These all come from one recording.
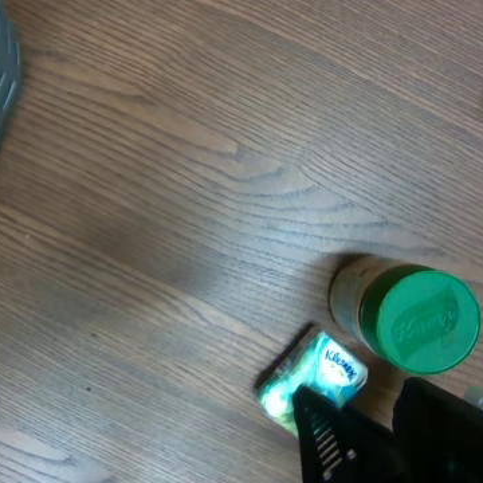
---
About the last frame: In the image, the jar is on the right.
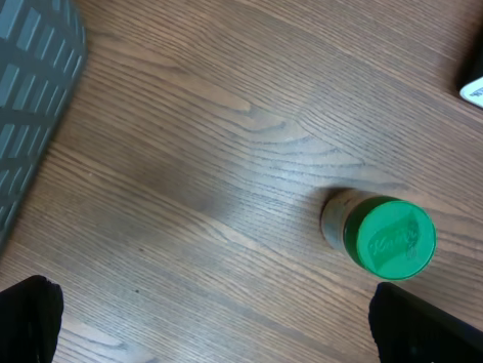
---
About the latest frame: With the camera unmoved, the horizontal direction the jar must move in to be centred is left.
